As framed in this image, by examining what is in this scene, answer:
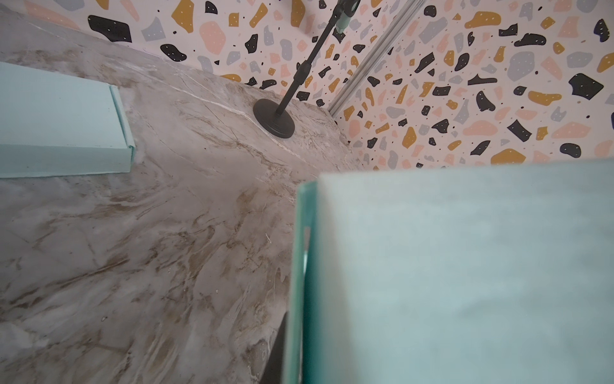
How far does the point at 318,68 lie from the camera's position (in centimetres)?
68.6

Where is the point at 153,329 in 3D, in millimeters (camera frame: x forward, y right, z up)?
(216, -150, -119)

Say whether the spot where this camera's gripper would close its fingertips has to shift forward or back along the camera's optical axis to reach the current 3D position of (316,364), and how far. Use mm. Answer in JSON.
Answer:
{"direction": "back", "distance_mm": 29}

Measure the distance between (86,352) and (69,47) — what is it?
1.303 feet

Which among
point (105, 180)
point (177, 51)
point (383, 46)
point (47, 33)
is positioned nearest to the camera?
point (105, 180)

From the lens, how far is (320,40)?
1.422 feet

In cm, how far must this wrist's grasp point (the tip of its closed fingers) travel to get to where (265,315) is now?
22.0

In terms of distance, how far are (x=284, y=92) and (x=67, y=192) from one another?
0.593m

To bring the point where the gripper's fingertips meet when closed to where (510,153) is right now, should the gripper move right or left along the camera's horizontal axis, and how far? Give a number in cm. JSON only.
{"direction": "right", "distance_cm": 54.6}

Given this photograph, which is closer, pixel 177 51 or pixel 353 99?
pixel 177 51

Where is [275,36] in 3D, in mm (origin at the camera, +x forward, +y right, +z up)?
(539, -69, 387)

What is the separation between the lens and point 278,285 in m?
0.321

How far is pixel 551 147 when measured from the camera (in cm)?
52.2

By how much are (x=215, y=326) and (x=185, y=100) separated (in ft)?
1.206

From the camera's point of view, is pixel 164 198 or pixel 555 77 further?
pixel 555 77

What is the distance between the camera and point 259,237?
0.345 m

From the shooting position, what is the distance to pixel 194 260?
0.890ft

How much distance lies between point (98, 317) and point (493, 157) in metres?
0.838

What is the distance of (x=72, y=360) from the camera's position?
0.580 feet

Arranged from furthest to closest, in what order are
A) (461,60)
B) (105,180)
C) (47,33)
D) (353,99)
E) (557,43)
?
1. (353,99)
2. (461,60)
3. (557,43)
4. (47,33)
5. (105,180)

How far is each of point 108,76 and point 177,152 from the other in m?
0.152

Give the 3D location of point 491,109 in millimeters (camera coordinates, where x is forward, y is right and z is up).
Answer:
(584, 509, 234)

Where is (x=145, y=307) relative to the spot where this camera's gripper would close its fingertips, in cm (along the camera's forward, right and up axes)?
(12.6, -16.1, -5.0)

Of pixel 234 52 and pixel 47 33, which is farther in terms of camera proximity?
pixel 234 52

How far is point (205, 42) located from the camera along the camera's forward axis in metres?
0.473

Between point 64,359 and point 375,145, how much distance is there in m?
0.829

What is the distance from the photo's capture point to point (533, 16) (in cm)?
51.8
